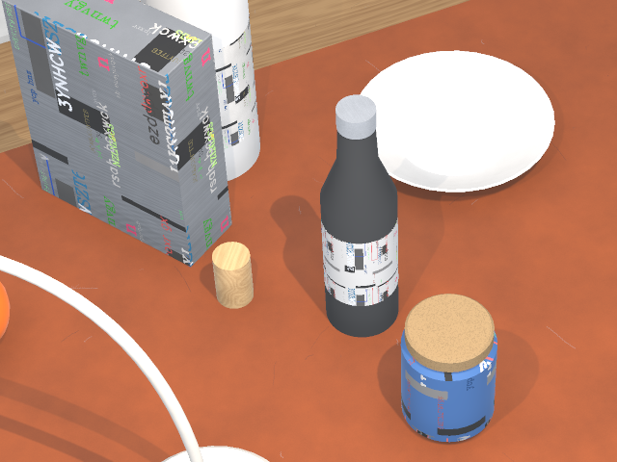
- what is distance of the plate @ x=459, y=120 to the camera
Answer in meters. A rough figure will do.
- Approx. 1.7 meters.
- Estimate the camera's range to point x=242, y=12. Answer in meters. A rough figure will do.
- Approx. 1.5 meters.
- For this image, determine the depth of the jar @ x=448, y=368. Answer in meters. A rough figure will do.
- Approx. 1.4 meters.
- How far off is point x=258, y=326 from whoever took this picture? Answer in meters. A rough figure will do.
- Approx. 1.5 meters.
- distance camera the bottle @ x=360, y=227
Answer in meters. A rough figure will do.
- Approx. 1.4 meters.
